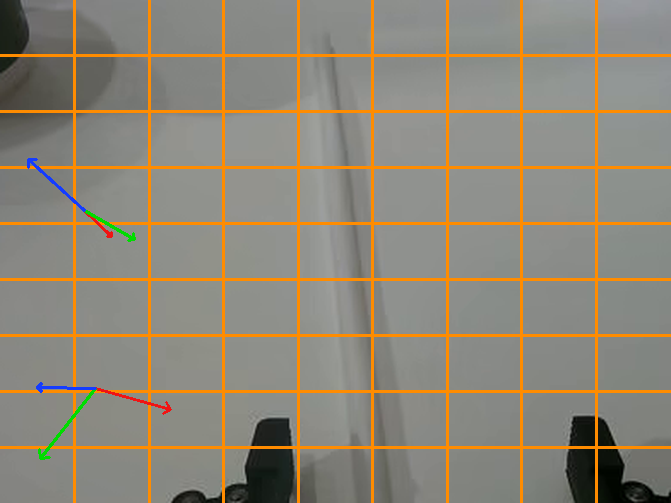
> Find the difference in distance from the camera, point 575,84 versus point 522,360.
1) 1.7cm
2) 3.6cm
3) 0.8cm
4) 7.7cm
4)
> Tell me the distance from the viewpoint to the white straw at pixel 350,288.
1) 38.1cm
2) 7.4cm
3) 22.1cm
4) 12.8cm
3)
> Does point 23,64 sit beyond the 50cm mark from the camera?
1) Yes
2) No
2)
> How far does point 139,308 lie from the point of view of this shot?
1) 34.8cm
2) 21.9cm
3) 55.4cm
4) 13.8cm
2)
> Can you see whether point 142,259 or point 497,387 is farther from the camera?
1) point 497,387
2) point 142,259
2)
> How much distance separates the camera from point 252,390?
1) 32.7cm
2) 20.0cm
2)
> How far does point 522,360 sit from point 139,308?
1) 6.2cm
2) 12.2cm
2)
